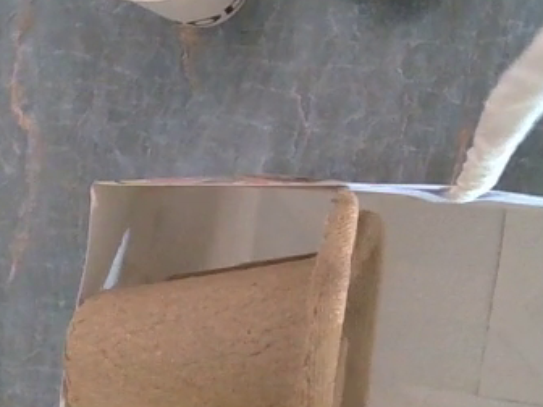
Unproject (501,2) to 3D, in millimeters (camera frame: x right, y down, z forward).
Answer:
(125, -109, 355)

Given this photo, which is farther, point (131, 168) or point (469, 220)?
point (131, 168)

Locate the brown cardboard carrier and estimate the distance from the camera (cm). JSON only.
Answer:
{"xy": [197, 362], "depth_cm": 8.8}

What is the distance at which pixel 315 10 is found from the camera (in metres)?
0.365

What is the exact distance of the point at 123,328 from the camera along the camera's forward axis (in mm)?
97

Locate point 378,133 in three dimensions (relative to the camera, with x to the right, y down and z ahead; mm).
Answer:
(61, -39, 365)

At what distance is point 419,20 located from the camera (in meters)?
0.360

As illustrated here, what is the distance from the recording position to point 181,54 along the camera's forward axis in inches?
14.70

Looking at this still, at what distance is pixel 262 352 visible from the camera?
0.275 ft

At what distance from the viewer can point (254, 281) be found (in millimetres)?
91

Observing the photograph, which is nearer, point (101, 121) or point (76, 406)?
point (76, 406)

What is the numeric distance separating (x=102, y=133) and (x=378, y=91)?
16.4 centimetres

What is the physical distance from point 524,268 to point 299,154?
0.137 meters

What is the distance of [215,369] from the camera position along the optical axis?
87 millimetres

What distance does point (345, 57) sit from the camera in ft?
1.196

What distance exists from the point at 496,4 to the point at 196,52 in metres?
0.169

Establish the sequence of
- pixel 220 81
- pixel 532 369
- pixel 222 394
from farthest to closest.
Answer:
pixel 220 81 → pixel 532 369 → pixel 222 394

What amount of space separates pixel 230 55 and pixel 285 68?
33 millimetres
